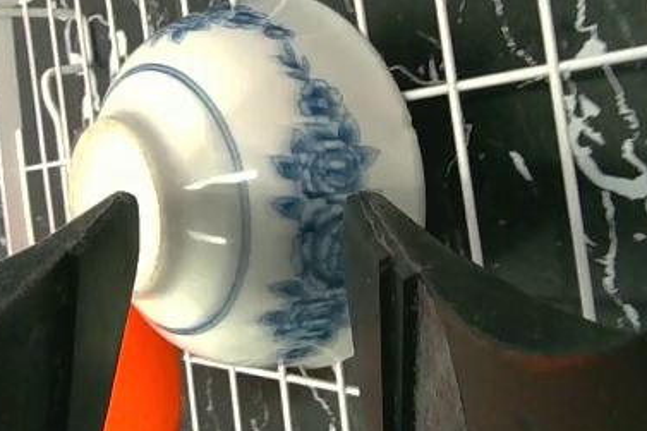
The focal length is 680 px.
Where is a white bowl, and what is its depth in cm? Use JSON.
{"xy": [254, 112], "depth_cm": 16.4}
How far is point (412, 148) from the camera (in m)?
0.182
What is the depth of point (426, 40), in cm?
22.5
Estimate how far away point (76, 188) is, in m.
0.186
